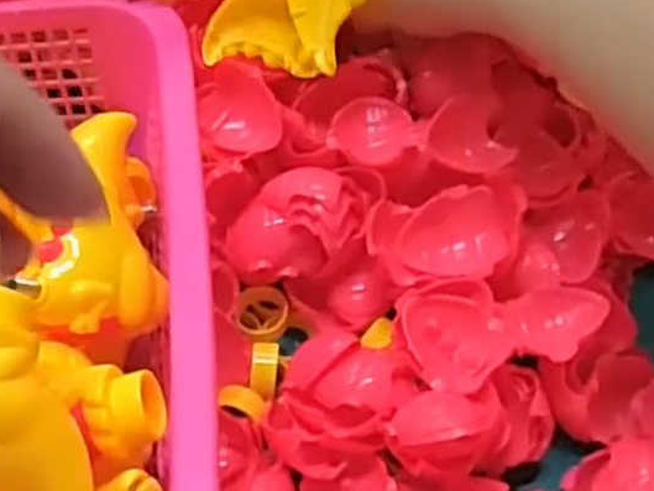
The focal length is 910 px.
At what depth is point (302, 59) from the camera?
1.383ft

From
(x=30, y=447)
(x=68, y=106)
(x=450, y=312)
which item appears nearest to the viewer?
(x=30, y=447)

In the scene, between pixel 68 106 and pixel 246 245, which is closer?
pixel 246 245

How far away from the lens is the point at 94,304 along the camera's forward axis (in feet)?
1.088

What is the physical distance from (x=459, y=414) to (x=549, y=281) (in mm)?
80

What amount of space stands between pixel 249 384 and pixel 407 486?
7.8 cm

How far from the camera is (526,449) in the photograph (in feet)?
1.234

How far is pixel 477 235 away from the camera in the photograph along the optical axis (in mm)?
391

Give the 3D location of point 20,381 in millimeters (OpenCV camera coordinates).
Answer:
(-91, 40, 272)

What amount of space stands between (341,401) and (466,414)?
0.052 meters

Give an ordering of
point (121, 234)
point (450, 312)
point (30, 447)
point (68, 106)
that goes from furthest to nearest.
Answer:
point (68, 106)
point (450, 312)
point (121, 234)
point (30, 447)

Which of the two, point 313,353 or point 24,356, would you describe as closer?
point 24,356

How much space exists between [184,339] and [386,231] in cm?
10.9

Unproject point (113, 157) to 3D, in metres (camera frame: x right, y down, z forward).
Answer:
(-0.093, -0.038, 0.395)

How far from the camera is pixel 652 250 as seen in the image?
452mm

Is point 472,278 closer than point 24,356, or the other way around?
point 24,356

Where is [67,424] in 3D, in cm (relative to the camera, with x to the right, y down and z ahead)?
(-8.0, 5.5, 28.2)

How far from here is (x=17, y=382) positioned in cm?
27.1

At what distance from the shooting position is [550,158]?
42.3 centimetres

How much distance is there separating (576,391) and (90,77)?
28.0 centimetres

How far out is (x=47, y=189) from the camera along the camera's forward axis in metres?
0.151

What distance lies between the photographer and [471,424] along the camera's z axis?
1.137ft

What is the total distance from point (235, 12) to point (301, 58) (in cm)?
3.7
